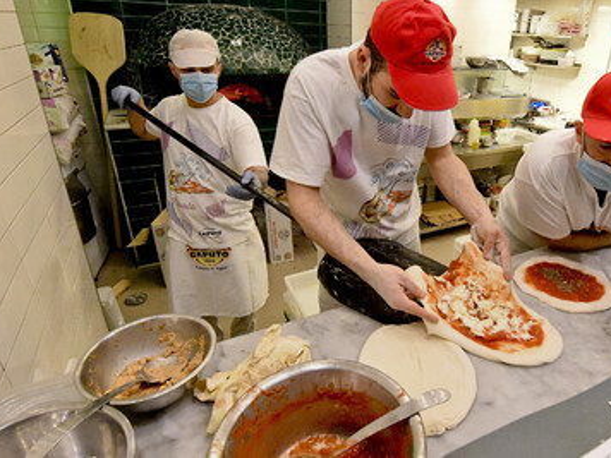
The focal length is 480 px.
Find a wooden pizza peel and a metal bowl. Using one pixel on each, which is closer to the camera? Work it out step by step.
Wooden pizza peel: pixel (102, 66), depth ≈ 229.2 cm
Metal bowl: pixel (136, 349), depth ≈ 93.7 cm
Comparison: 93.7 < 229.2
Answer: metal bowl
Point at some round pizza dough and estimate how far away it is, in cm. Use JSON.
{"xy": [424, 371], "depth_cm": 94.2}
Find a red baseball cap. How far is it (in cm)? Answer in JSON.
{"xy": [417, 50], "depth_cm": 93.9}
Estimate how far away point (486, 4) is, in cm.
306.9
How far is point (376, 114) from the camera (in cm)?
109.0
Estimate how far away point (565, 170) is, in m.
1.267
